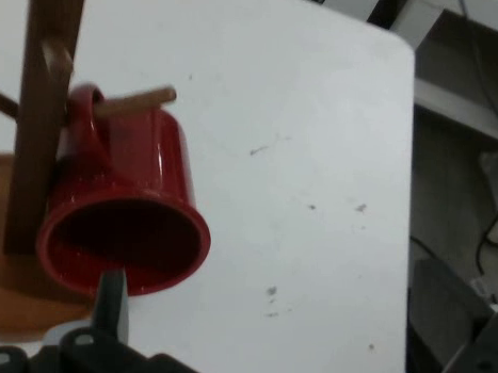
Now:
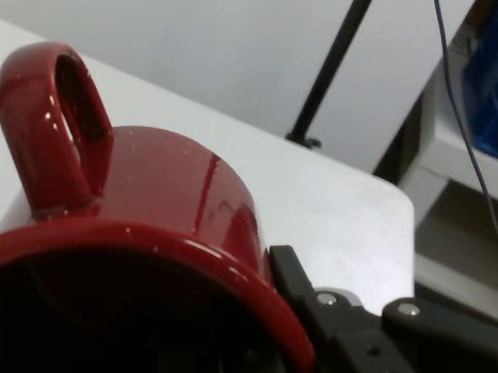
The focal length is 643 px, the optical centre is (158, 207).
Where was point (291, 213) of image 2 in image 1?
[320, 74]
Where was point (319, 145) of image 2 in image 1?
out of view
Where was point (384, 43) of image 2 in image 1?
out of view
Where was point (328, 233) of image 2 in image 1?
[350, 88]
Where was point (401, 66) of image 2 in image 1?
out of view
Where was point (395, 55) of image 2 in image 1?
out of view
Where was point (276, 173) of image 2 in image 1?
[306, 38]
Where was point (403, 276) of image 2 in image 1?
[406, 118]
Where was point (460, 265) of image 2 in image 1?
[451, 85]
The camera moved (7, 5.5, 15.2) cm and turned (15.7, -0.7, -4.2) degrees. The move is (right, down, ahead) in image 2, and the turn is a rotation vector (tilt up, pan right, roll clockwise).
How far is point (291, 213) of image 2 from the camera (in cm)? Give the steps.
In image 1: (320, 74)
Lens distortion: small
Corrected for the turn = (320, 74) rotated by (-15.7, 0.7, 4.2) degrees = (329, 264)
Disparity in y = 264 - 213 = 51 px
Pixels from centre = 264 - 207 = 57 px
Depth = (focal length * move down - pixels from centre * move ahead) / disparity = (643 * 5.5 - 57 * 15.2) / 51 = (3536.5 - 866.4) / 51 = 2670.1 / 51 = 52.4 cm
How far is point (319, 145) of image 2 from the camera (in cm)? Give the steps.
In image 1: out of view, so can't triangulate
Depth ~ 77.7 cm
